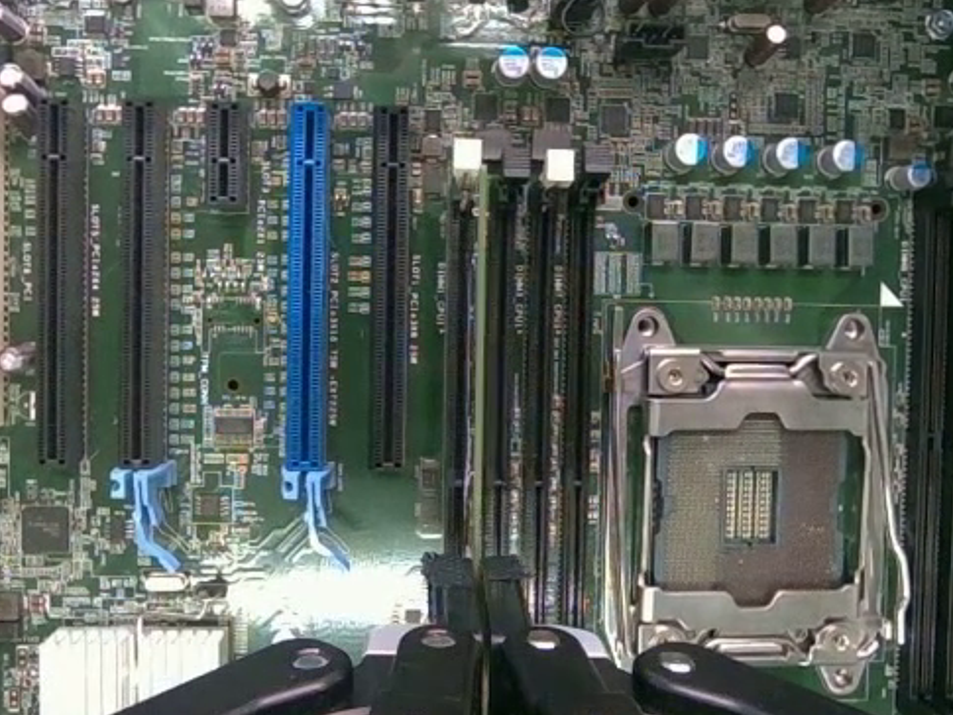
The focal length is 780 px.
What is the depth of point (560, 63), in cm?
19.2
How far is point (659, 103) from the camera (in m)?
0.20
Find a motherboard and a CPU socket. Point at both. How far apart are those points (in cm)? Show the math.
Motherboard: pixel (301, 275), depth ≈ 19.3 cm
CPU socket: pixel (751, 505), depth ≈ 20.4 cm
Gap across the image ≈ 13.1 cm
Depth gap = 20.4 - 19.3 = 1.1 cm
Straight-line distance = √(gap across the image² + depth gap²) = √(13.1² + 1.1²) = 13.1 cm
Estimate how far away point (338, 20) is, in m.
0.20
